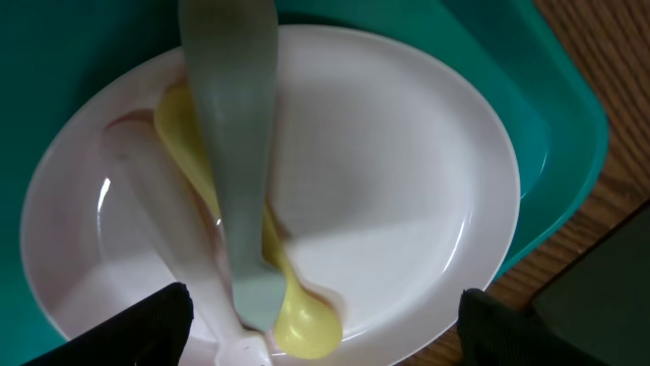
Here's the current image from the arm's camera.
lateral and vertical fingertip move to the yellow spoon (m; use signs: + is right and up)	(-0.008, -0.067)
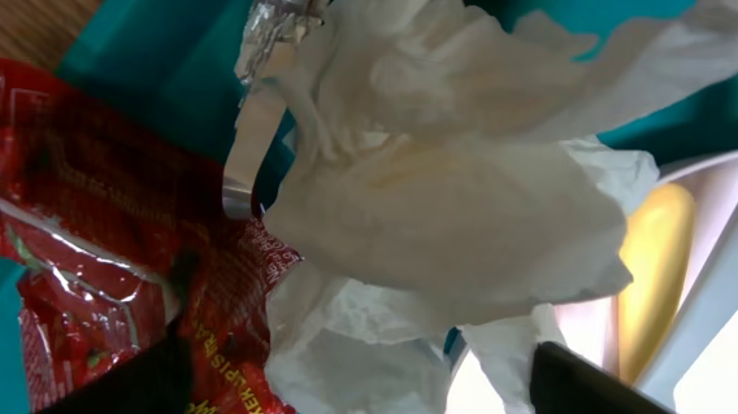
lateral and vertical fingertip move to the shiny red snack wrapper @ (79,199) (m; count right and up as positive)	(-0.053, 0.039)
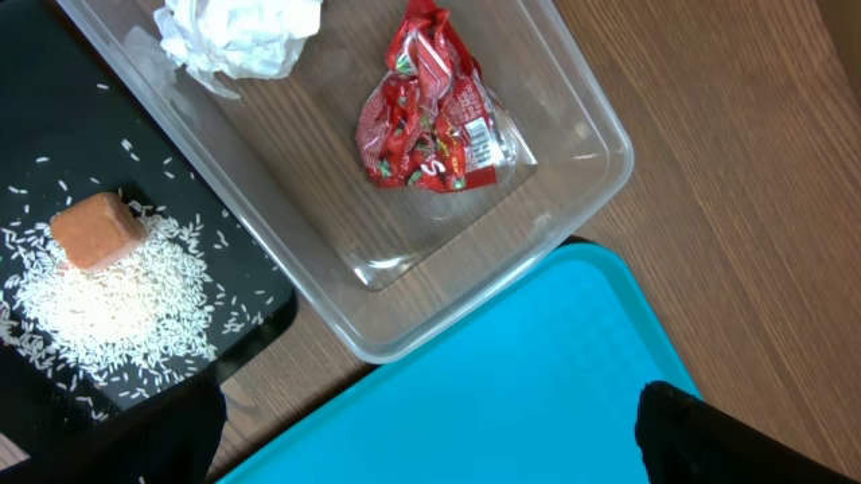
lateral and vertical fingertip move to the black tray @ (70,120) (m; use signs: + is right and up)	(-0.227, 0.022)
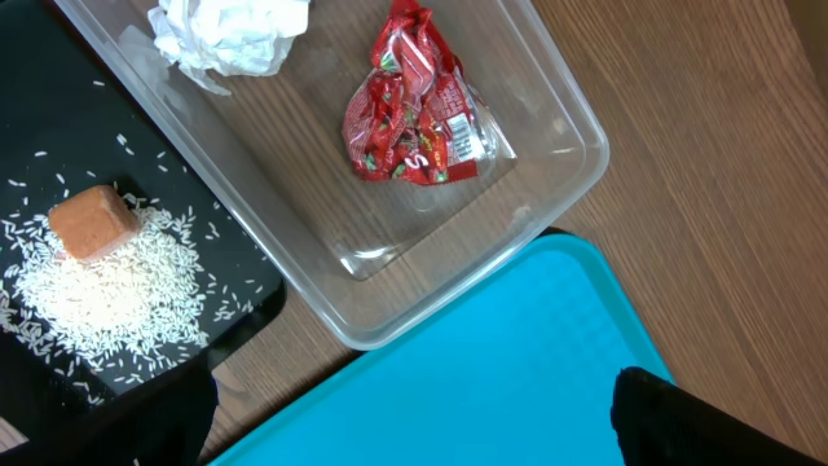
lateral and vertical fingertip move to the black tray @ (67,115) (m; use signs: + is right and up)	(-0.227, 0.022)
